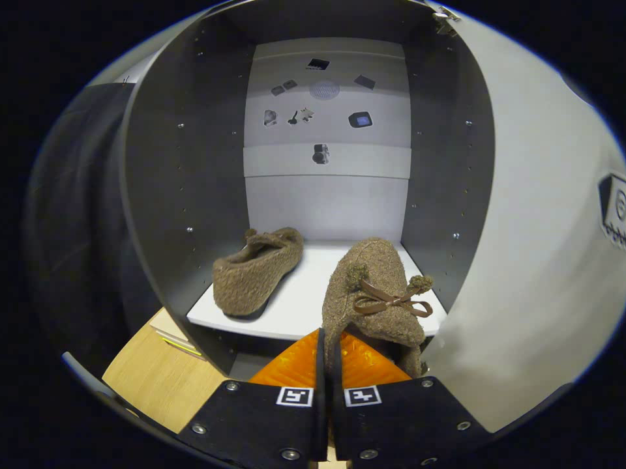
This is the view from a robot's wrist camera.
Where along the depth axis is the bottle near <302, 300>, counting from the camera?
Not in view.

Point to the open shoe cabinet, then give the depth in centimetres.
<321, 195>, 43.2 cm

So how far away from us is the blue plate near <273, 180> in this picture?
Blue plate not visible.

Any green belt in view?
No.

